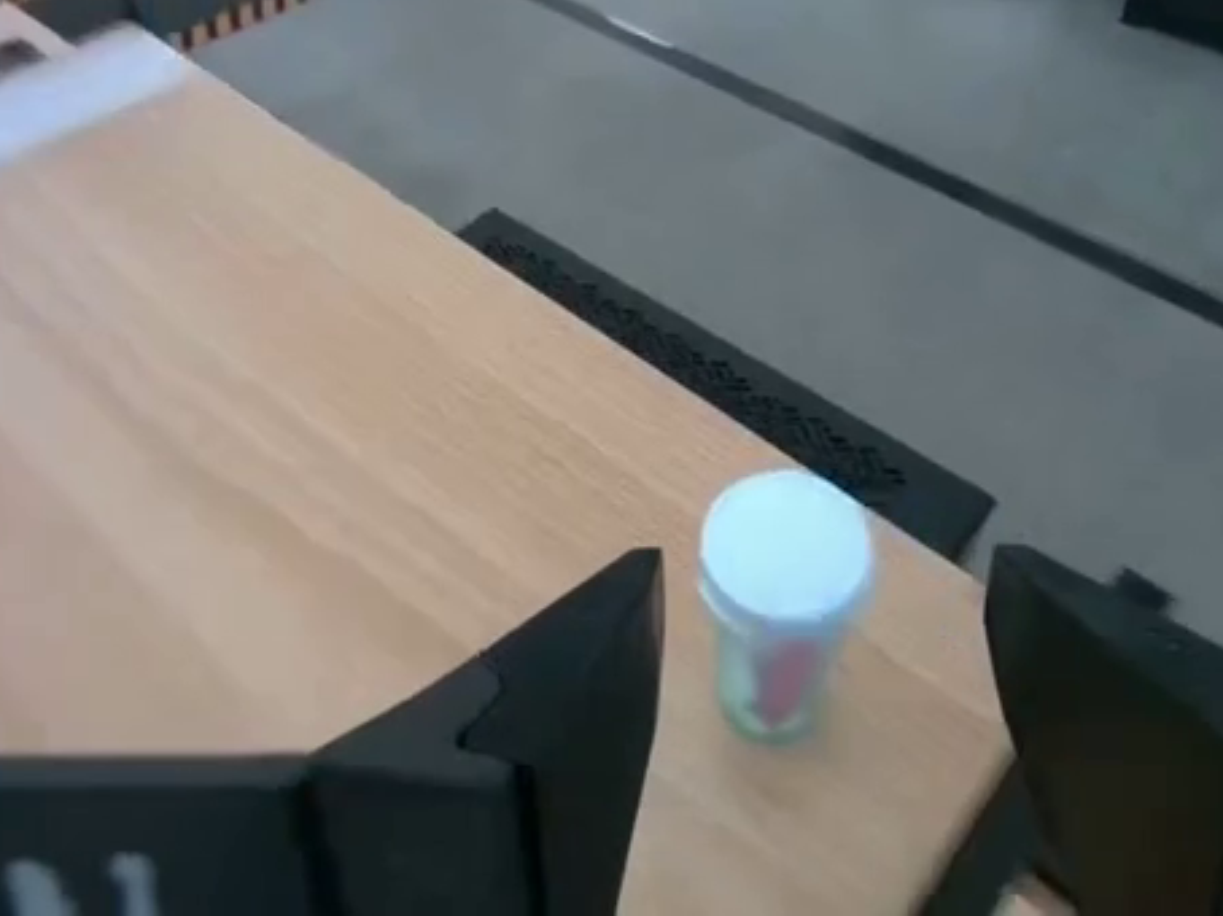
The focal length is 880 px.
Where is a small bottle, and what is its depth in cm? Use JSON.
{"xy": [779, 602], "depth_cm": 13.1}
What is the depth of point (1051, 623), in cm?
8.7
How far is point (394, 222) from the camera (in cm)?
27.1
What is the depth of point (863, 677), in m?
0.182
